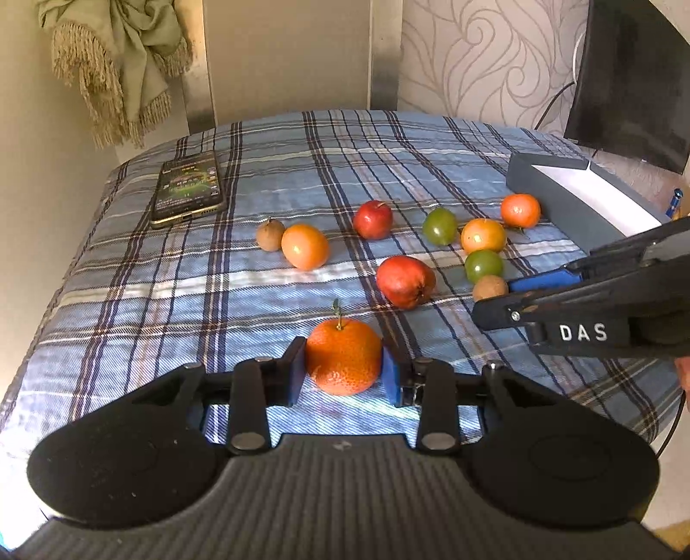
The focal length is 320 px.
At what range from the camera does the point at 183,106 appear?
47.8cm

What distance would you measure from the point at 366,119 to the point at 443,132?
0.125 meters

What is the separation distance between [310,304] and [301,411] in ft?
0.250

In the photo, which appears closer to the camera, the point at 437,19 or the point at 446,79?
the point at 437,19

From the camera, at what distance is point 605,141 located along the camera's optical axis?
0.620 m

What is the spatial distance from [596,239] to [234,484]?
310 mm

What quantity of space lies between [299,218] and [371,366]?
17.3cm

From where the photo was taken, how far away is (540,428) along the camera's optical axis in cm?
5.6

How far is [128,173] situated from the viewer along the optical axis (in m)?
0.379

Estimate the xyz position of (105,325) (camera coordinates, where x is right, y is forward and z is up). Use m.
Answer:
(-0.167, 0.177, -0.038)

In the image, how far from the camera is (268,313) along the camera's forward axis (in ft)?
0.642

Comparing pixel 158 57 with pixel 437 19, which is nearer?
pixel 158 57

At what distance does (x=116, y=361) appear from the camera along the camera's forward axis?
155mm

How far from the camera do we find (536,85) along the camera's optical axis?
0.588 meters

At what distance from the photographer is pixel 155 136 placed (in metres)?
0.490

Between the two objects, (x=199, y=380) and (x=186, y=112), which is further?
(x=186, y=112)

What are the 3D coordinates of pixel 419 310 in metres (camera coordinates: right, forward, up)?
(0.047, 0.194, -0.025)

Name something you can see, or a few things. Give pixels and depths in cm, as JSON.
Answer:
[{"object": "phone", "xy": [189, 188], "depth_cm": 30.9}, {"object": "stemmed orange mandarin", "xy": [344, 358], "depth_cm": 13.1}]
